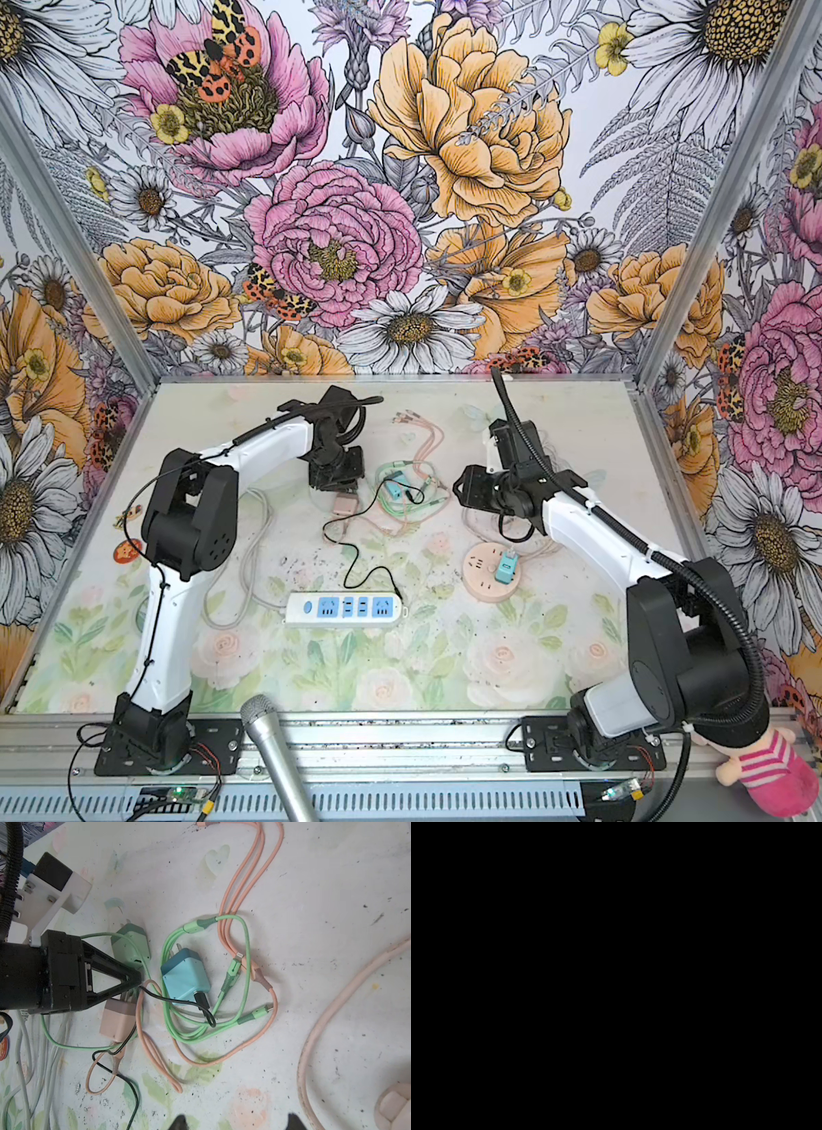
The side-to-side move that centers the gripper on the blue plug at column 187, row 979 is 0.047m left.
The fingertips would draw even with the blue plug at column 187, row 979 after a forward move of 0.152m.
